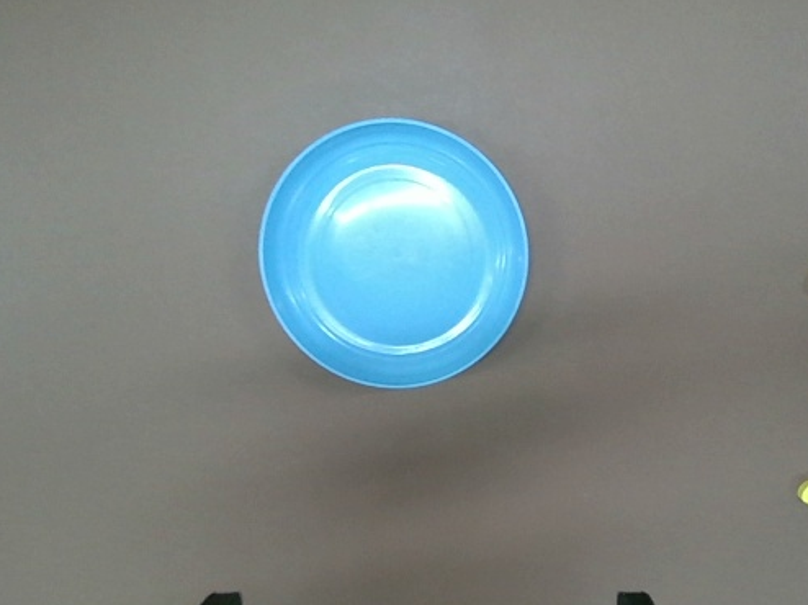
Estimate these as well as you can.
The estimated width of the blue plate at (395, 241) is 19.6 centimetres.
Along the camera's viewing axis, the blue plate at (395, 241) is 48.2 centimetres out.
